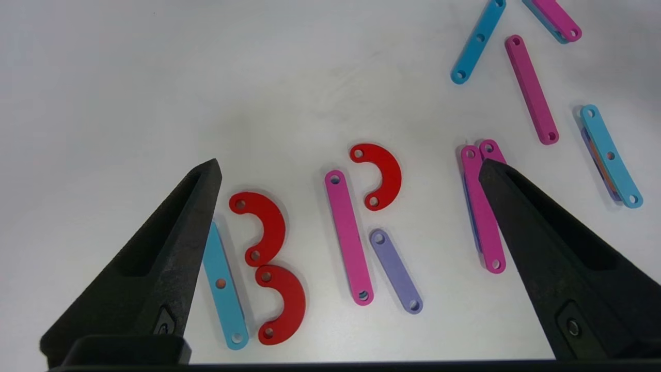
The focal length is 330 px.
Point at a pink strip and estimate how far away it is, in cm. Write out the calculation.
Pixel: (336, 181)
Edges: (332, 170), (365, 305)
Apparent span = sqrt((365 - 332)**2 + (305 - 170)**2) = 139 px
Actual span ~ 13.2 cm
Depth = focal length * actual span / apparent span = 330 * 13.2 / 139 = 31.3 cm
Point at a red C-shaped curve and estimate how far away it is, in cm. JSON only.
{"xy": [253, 203], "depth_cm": 31.9}
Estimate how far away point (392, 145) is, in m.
0.34
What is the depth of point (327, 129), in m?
0.34
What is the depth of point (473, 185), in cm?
33.6
